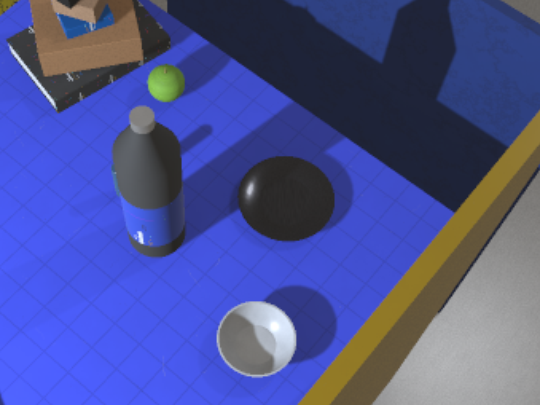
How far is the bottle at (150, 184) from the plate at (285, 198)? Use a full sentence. As the crow flies, the bottle at (150, 184) to the plate at (285, 198) is 0.31 m.
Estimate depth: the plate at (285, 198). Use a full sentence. The distance between the lens and the plate at (285, 198) is 1.31 m.
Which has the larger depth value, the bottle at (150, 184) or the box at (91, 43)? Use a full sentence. Of the bottle at (150, 184) and the box at (91, 43), the one sitting further away is the box.
